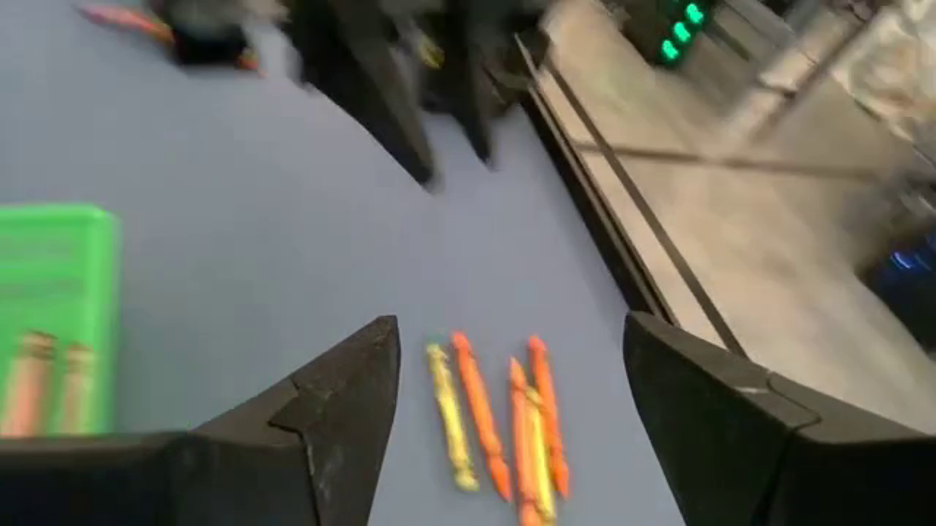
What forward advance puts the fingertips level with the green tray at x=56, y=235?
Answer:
approximately 10.0 centimetres
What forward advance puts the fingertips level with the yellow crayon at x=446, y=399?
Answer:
approximately 11.9 centimetres
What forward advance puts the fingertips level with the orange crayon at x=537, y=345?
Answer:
approximately 17.0 centimetres
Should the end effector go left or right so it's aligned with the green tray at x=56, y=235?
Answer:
left
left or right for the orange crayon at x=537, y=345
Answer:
right
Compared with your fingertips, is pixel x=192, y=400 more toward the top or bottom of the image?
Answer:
bottom
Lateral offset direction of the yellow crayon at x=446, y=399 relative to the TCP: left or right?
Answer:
left
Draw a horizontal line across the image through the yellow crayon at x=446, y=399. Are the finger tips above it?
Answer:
yes
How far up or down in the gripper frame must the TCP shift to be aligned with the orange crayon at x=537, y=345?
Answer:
10.2 centimetres down
